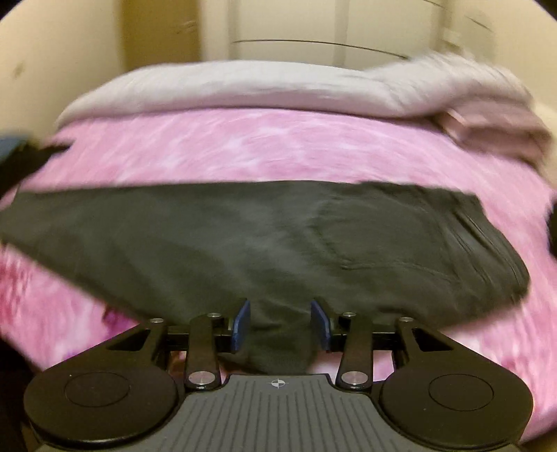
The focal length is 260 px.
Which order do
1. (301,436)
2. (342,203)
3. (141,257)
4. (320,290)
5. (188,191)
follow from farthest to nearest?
(188,191)
(342,203)
(141,257)
(320,290)
(301,436)

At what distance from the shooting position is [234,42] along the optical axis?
171.9 centimetres

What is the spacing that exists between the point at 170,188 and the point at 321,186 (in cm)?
25.4

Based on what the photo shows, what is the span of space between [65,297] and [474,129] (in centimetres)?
107.4

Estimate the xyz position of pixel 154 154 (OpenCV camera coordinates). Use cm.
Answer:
(-30.8, -20.8, 55.2)

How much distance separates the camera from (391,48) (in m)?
1.598

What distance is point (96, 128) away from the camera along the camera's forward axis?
30.86 inches

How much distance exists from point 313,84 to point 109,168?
2.103ft

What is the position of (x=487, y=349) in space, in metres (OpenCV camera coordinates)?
(0.241, 0.128, 0.211)

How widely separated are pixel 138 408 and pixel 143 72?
133.7 cm

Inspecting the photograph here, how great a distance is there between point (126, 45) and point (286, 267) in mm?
2815

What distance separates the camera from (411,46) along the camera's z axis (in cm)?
154.0

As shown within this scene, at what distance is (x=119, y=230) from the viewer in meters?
0.325

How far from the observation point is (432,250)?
288 millimetres

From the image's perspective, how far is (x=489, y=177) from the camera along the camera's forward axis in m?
0.540

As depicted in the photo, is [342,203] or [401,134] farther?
[401,134]

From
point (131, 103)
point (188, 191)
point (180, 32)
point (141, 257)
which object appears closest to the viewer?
point (141, 257)

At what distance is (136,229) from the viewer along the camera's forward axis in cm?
32.5

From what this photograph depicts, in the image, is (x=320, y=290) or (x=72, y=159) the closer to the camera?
(x=320, y=290)

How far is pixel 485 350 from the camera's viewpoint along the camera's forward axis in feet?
0.692

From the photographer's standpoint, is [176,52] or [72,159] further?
[176,52]

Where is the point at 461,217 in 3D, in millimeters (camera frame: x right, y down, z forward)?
(278, -35, 331)

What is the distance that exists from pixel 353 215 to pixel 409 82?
0.726m
